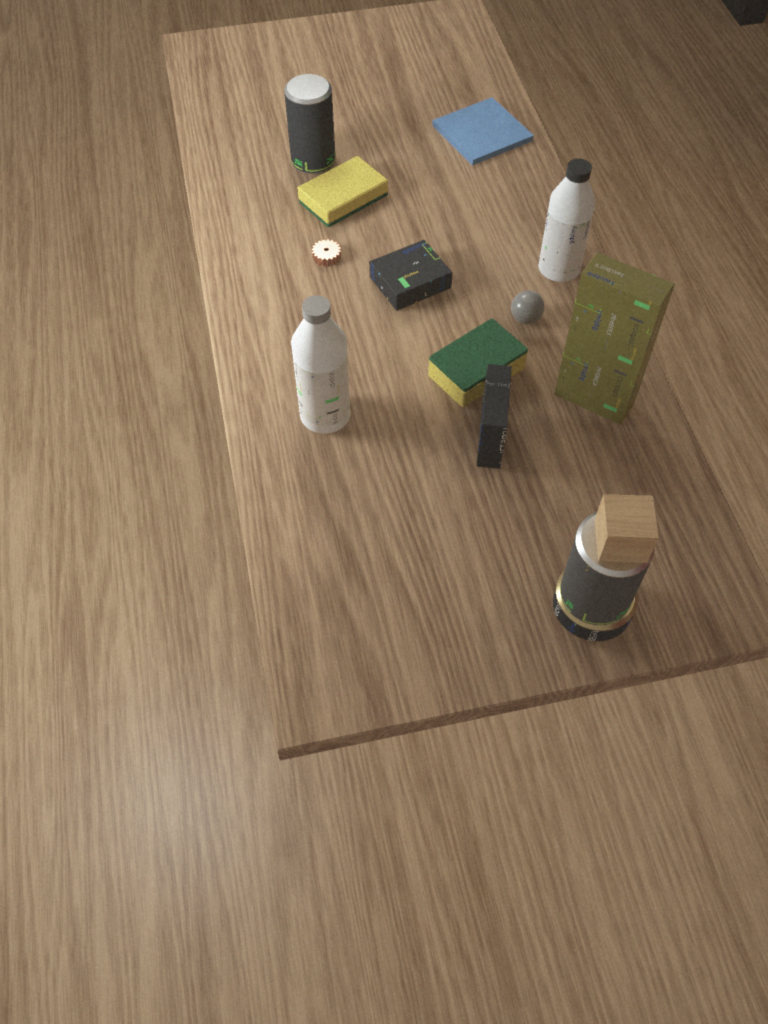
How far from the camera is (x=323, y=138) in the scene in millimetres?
1374

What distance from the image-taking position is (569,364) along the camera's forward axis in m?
1.14

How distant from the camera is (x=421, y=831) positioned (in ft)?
5.81

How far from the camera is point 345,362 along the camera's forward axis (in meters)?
1.09

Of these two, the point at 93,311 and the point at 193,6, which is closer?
the point at 93,311

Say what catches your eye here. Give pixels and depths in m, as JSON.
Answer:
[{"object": "can", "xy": [310, 123], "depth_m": 1.347}, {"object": "tile", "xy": [482, 131], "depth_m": 1.459}]

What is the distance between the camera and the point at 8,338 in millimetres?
2426

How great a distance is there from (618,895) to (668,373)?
1237 millimetres

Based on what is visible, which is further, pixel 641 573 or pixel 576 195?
pixel 576 195

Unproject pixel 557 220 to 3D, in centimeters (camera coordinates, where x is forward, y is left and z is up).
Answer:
(122.4, -21.9, 36.9)

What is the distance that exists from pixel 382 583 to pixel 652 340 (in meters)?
0.40

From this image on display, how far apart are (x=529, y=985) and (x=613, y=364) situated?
1103 mm

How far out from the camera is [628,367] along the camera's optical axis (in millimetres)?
1091

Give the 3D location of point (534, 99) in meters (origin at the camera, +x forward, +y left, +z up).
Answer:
(2.949, -0.458, 1.256)

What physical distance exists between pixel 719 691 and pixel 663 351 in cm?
89.4

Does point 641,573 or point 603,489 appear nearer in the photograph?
point 641,573

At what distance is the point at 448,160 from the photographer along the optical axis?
143.8cm

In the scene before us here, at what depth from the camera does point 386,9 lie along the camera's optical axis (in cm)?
165.4
